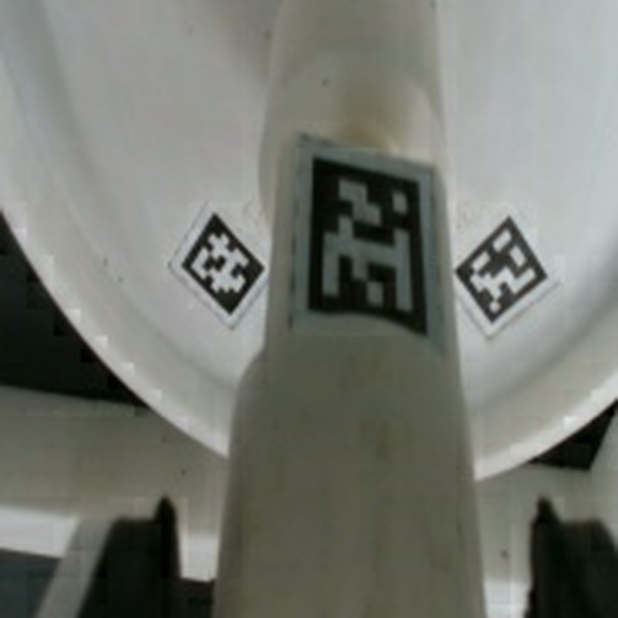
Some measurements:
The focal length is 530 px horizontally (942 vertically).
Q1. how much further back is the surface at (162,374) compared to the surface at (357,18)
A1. Approximately 81 millimeters.

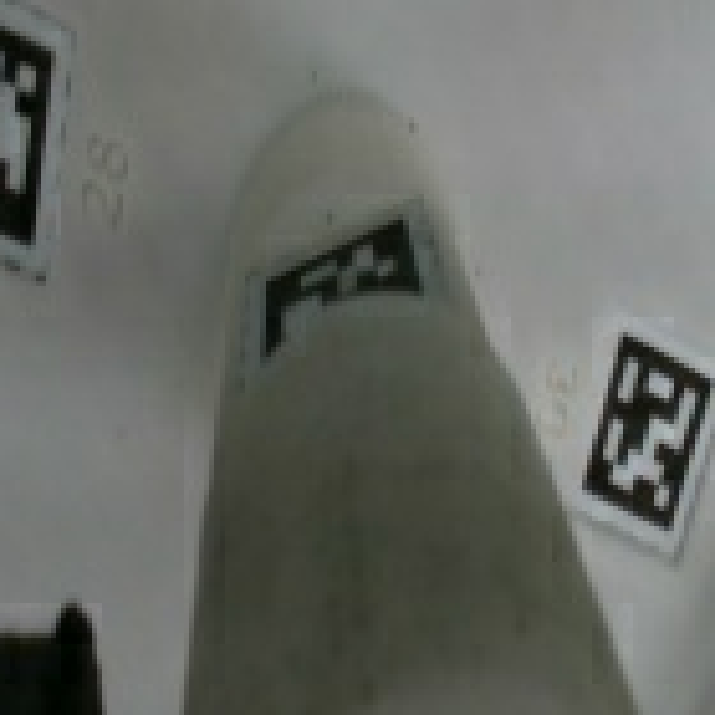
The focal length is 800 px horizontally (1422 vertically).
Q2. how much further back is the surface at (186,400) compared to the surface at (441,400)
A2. Approximately 73 millimeters.

